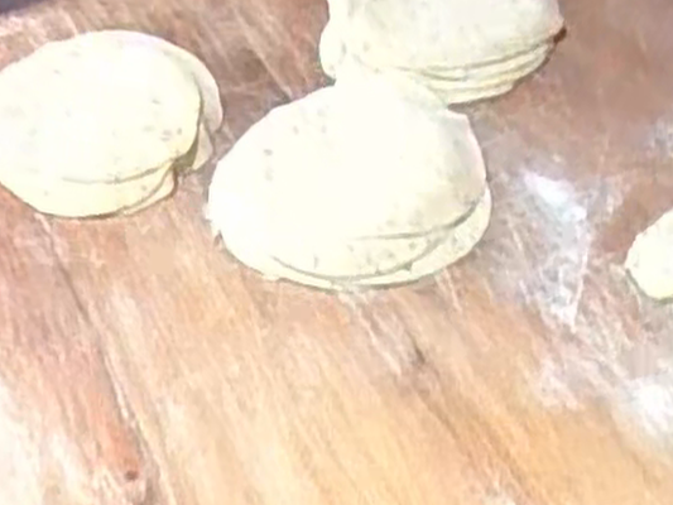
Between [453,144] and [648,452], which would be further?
[453,144]

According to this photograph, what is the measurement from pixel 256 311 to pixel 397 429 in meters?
0.122

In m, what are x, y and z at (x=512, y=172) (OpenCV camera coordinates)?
(0.117, -0.053, 0.669)

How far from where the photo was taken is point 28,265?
2.138ft

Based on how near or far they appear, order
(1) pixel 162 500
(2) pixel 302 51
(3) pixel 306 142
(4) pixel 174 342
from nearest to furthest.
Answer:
(1) pixel 162 500
(4) pixel 174 342
(3) pixel 306 142
(2) pixel 302 51

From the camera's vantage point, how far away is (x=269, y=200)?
25.78 inches

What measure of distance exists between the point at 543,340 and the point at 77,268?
0.977 ft

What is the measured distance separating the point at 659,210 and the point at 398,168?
6.55 inches

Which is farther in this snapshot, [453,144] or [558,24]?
[558,24]

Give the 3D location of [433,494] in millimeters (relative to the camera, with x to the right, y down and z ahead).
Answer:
(51, 127, 515)

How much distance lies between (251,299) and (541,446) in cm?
19.8

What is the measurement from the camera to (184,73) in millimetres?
744

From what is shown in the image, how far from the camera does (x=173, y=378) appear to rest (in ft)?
1.909

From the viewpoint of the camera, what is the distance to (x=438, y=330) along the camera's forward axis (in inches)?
23.07

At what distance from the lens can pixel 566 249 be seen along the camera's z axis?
0.622 metres

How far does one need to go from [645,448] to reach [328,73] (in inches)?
14.52

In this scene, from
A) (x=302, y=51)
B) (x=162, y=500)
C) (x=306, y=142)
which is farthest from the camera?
(x=302, y=51)

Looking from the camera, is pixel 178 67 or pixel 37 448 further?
pixel 178 67

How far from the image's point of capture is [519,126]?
0.693m

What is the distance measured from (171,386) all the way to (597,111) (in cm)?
35.3

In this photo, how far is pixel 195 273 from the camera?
0.633 meters

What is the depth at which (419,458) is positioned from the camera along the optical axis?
1.743ft

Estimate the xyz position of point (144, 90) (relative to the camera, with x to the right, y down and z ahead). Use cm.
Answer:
(-13.3, -11.1, 70.5)
